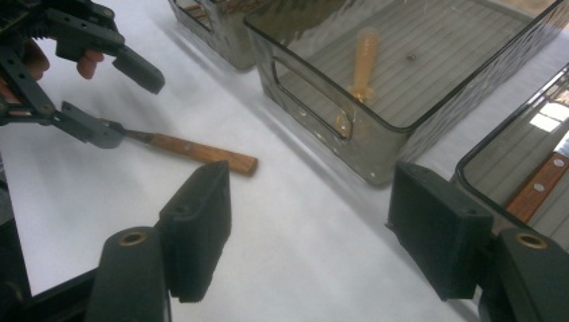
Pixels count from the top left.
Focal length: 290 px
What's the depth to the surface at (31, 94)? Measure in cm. 18.7 cm
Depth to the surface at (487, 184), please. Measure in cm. 21.0 cm
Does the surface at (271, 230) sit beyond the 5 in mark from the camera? yes
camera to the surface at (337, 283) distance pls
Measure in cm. 19.0 cm
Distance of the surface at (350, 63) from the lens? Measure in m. 0.288 m
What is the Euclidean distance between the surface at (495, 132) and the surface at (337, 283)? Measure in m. 0.127 m
